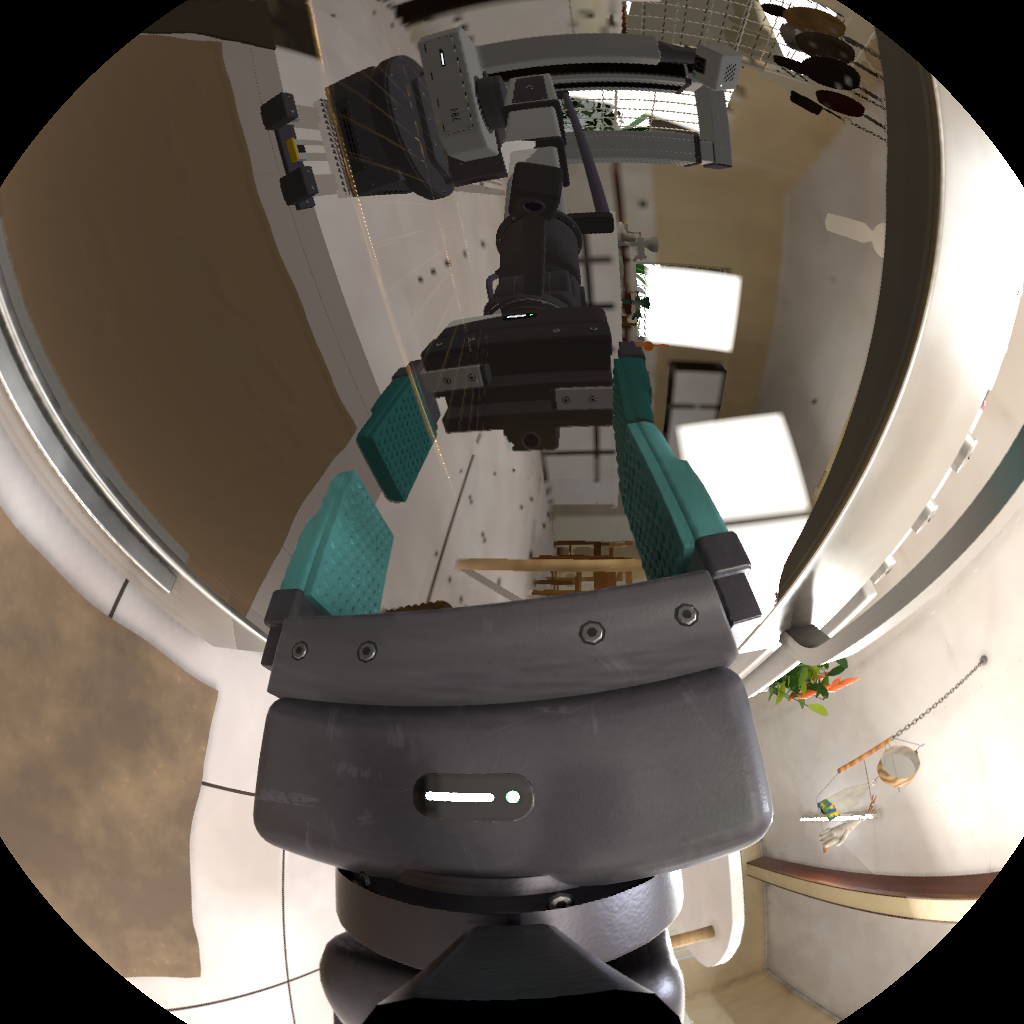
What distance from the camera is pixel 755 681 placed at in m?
0.589

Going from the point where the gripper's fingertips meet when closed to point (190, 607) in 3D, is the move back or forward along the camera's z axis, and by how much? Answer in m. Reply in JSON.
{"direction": "forward", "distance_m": 0.145}

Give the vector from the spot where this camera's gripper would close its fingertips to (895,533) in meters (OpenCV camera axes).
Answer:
(0.259, 0.024, 0.014)

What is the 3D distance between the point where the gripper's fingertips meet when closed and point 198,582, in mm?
318

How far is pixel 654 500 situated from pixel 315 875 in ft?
2.888

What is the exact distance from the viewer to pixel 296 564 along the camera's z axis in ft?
0.305

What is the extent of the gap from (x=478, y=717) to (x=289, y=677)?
42 mm

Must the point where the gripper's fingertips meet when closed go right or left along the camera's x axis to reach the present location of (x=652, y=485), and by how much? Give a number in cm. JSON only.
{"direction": "right", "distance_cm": 4.5}

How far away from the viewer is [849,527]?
144mm

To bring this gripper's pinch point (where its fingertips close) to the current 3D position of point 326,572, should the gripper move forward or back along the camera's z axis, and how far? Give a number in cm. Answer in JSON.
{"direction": "back", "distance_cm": 3.6}

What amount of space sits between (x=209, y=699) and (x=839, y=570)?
724 mm

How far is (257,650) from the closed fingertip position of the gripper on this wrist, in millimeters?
412

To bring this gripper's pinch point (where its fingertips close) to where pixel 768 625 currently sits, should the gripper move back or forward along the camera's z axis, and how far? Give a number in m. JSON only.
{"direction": "forward", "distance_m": 0.101}

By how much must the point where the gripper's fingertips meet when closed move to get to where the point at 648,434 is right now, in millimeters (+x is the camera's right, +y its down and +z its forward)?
(48, -14, -25)

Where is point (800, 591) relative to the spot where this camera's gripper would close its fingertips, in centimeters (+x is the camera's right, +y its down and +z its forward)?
(20.5, 6.4, 6.2)

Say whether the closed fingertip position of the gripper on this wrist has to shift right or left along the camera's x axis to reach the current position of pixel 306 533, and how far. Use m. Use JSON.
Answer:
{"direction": "left", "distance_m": 0.058}

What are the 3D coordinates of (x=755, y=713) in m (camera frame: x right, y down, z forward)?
(3.038, 2.514, 3.364)

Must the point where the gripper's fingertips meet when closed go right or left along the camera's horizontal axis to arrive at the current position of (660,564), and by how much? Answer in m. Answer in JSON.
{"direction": "right", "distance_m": 0.048}

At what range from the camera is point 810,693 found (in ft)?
2.641

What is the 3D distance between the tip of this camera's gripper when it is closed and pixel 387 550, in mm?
50
